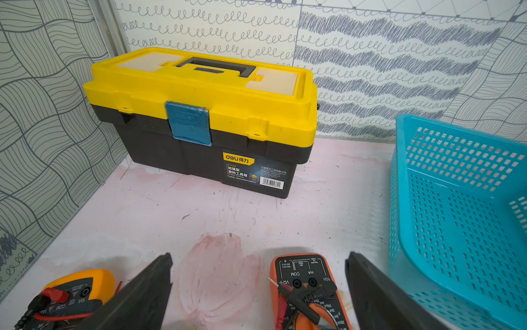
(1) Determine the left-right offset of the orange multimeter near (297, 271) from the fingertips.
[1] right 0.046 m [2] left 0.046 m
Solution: [1]
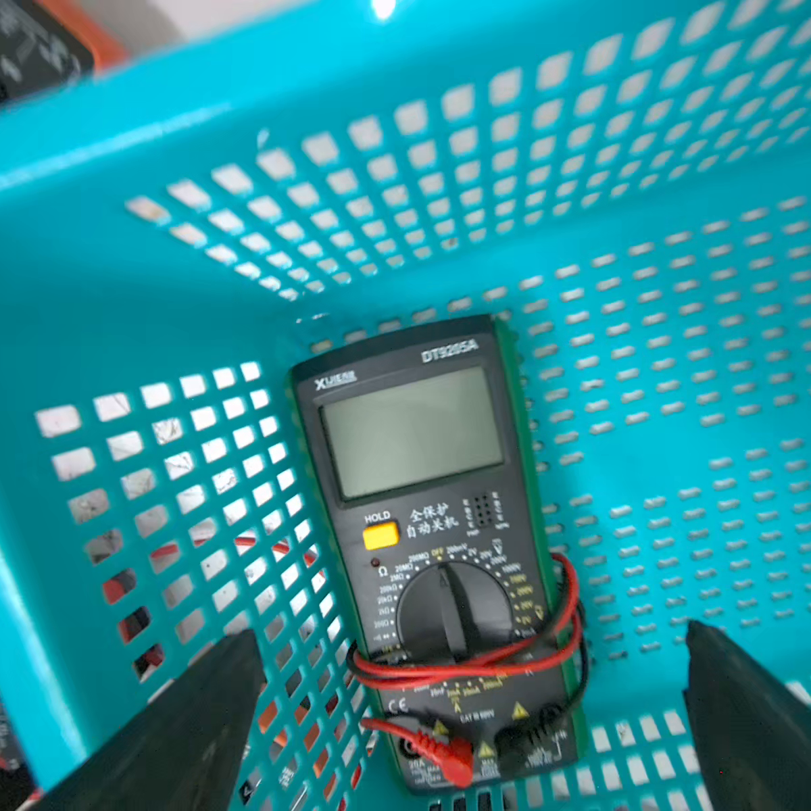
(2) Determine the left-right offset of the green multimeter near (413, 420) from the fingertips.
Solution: Left 0.020 m
